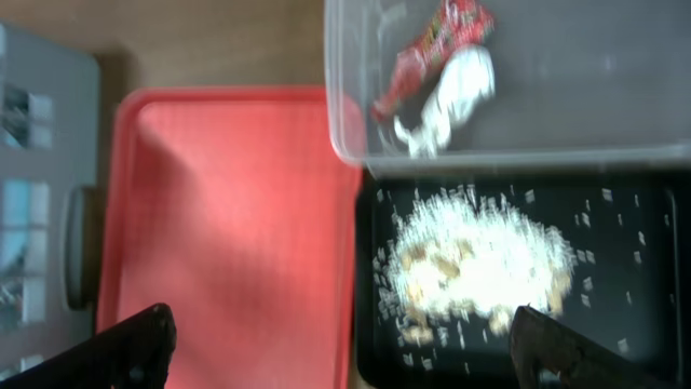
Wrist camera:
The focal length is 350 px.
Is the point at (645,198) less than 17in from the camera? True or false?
True.
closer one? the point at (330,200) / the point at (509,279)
The point at (509,279).
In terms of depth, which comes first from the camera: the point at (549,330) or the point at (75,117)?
The point at (549,330).
